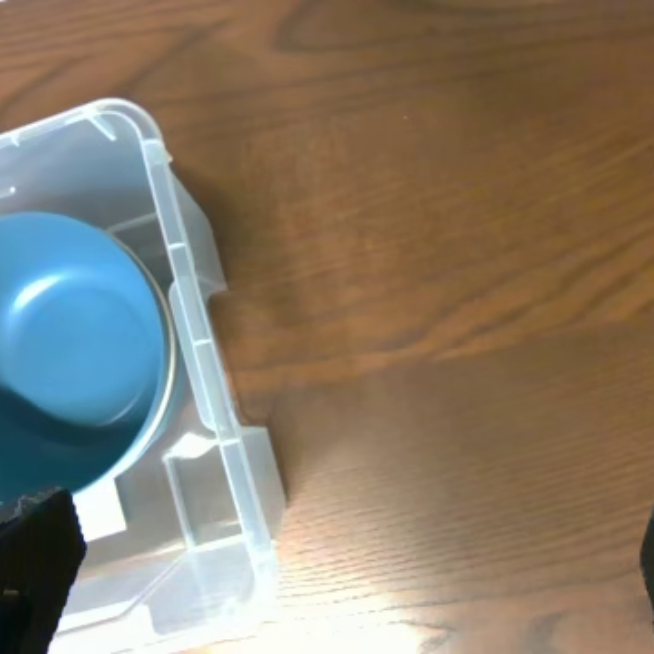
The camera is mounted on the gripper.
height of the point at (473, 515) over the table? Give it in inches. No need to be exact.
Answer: It's 0 inches up.
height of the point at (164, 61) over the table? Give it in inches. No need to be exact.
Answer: Its height is 0 inches.
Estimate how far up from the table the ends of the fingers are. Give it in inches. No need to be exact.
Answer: The tips are 13 inches up.
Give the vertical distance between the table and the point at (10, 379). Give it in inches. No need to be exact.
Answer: It's 2 inches up.
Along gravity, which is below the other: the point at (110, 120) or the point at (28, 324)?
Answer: It's the point at (28, 324).
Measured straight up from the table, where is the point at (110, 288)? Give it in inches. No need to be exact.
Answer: It's 2 inches up.
